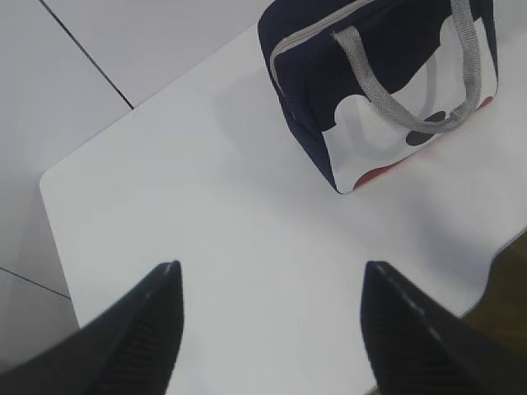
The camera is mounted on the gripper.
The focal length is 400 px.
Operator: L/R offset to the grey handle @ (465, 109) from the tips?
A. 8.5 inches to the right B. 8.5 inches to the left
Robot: A.
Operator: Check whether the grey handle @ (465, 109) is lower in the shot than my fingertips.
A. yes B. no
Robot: B.
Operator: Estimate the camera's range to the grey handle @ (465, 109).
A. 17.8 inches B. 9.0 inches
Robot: A.
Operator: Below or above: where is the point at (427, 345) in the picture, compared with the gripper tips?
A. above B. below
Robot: B.
